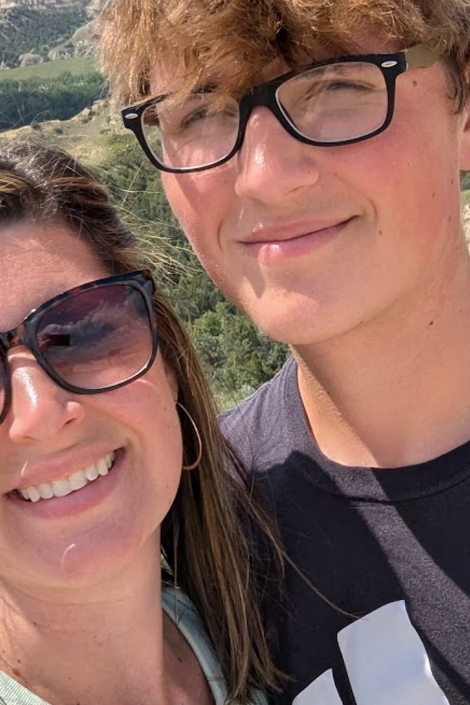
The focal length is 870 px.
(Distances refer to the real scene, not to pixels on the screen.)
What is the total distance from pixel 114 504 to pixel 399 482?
0.60 meters

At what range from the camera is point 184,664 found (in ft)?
6.41

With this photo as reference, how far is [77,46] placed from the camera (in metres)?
2.79

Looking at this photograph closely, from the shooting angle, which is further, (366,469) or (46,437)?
(366,469)

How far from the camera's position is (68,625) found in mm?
1717

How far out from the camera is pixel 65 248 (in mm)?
1724

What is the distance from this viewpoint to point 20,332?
1.57 m

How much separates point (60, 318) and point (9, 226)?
0.22 metres

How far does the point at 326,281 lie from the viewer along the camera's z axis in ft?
5.83

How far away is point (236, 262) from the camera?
190 cm

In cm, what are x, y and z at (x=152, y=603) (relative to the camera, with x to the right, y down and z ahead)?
(-17, 52, 184)

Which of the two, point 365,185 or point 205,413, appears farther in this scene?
point 205,413

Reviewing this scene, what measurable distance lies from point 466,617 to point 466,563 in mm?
101

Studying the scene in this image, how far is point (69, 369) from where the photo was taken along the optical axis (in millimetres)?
1605

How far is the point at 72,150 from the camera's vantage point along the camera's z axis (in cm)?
207

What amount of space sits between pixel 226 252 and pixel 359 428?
49 centimetres

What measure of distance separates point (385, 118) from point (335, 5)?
24 centimetres

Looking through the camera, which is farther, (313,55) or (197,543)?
(197,543)

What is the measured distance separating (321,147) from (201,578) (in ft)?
3.40

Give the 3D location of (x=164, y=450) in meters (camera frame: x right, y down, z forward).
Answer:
(-0.14, 0.19, 1.70)

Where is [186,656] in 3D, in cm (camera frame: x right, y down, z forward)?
(-11, 67, 198)
